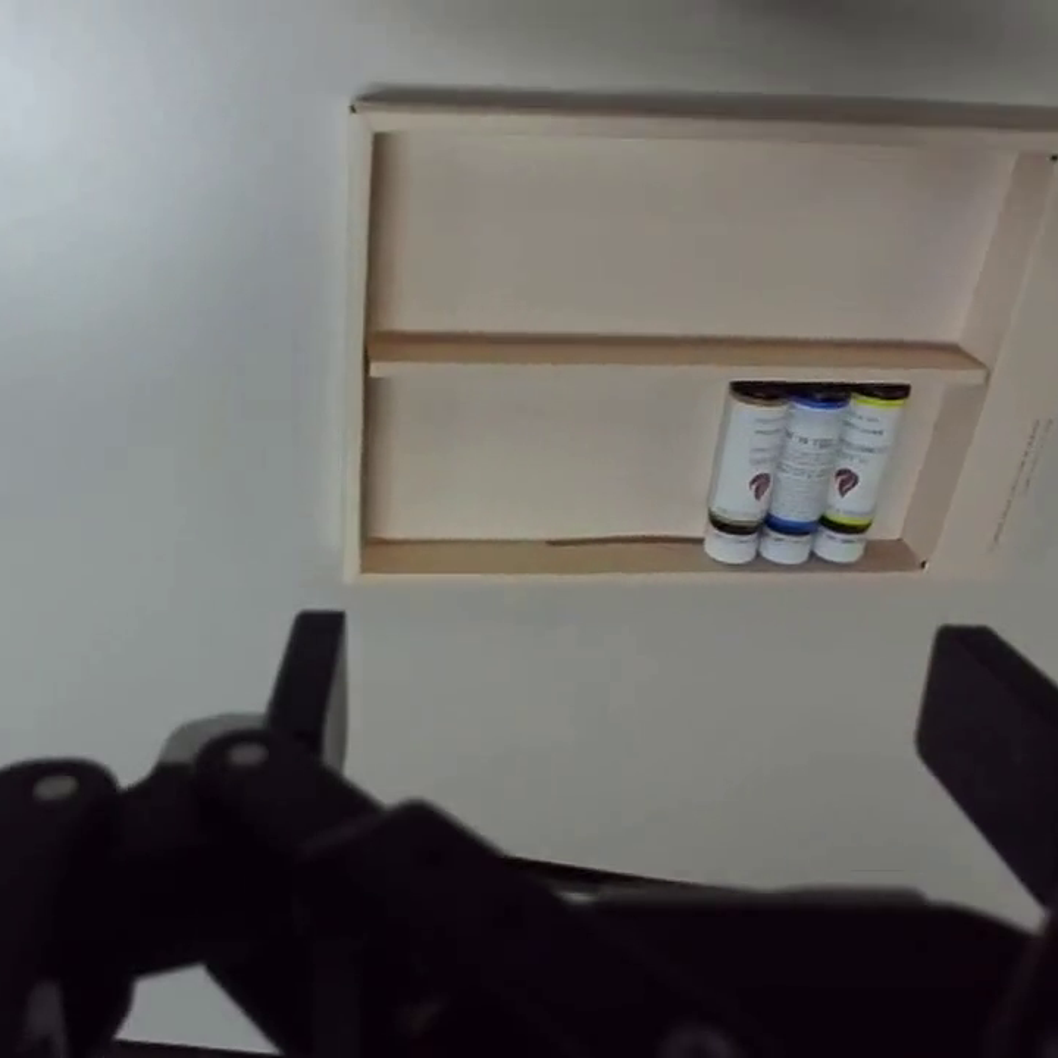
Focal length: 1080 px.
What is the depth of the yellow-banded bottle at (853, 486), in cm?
45.8
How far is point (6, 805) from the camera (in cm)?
10.4
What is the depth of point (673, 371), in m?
0.412
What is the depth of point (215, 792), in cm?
10.9
